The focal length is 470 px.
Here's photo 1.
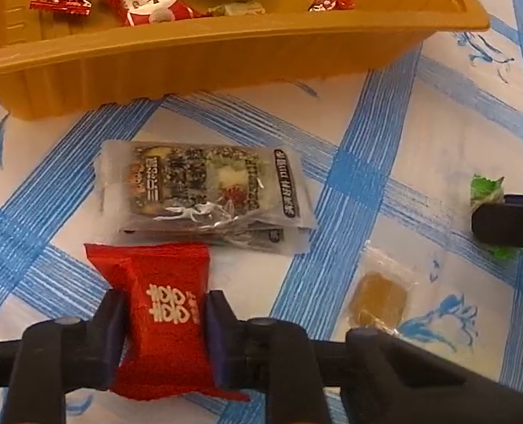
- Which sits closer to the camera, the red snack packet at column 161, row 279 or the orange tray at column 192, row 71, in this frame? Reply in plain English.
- Of the red snack packet at column 161, row 279 and the orange tray at column 192, row 71, the one in front from the camera's view is the red snack packet.
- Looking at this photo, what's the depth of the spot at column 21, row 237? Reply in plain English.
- The scene depth at the spot at column 21, row 237 is 17.2 cm.
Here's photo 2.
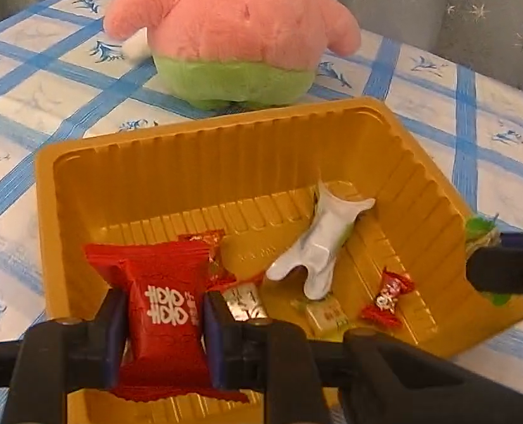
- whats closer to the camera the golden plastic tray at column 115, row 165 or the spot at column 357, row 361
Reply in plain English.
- Of the golden plastic tray at column 115, row 165 and the spot at column 357, row 361, nearest the camera position is the spot at column 357, row 361.
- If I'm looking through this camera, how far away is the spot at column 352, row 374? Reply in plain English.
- The spot at column 352, row 374 is at a depth of 9.2 cm.
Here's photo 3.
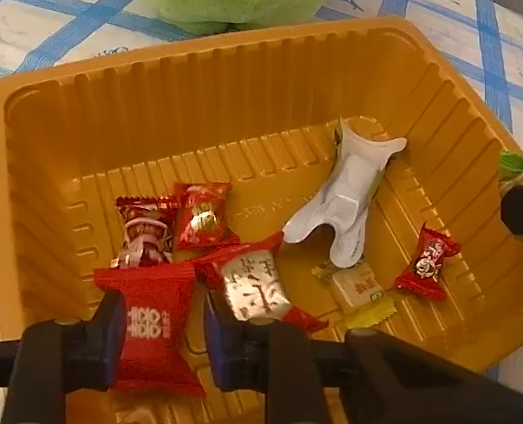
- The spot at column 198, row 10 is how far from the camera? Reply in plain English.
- The depth of the spot at column 198, row 10 is 32.2 cm.
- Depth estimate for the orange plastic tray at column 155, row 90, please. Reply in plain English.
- The camera sees the orange plastic tray at column 155, row 90 at a depth of 25.1 cm.
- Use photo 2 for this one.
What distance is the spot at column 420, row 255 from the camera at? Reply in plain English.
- The distance from the camera to the spot at column 420, row 255 is 33.9 cm.
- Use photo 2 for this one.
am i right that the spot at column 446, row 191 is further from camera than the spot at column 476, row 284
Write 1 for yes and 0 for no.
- 1
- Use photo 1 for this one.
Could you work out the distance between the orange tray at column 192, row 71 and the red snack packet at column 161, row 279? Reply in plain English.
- Between the orange tray at column 192, row 71 and the red snack packet at column 161, row 279, the distance is 10.3 cm.
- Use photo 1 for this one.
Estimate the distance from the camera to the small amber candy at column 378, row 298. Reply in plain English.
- The distance between the lens and the small amber candy at column 378, row 298 is 18.7 cm.
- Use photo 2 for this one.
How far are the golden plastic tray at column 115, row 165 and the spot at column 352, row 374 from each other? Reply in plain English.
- Taking depth into account, the golden plastic tray at column 115, row 165 and the spot at column 352, row 374 are 26.0 cm apart.
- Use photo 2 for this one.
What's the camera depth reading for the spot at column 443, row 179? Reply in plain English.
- The estimated depth of the spot at column 443, row 179 from the camera is 32.7 cm.
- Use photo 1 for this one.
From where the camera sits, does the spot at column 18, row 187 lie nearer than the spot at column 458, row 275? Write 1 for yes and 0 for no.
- 1
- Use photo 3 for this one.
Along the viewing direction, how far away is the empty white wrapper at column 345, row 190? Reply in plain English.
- Measured from the camera, the empty white wrapper at column 345, row 190 is 25.7 cm away.
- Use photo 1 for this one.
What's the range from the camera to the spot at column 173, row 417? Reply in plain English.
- Looking through the camera, the spot at column 173, row 417 is about 15.5 cm away.
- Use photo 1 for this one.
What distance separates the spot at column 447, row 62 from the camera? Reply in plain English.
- The photo places the spot at column 447, row 62 at a depth of 29.5 cm.
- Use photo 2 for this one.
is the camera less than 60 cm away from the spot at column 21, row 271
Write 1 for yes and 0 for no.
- 1
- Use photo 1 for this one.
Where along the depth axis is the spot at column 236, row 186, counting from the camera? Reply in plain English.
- The distance between the lens and the spot at column 236, row 186 is 18.4 cm.
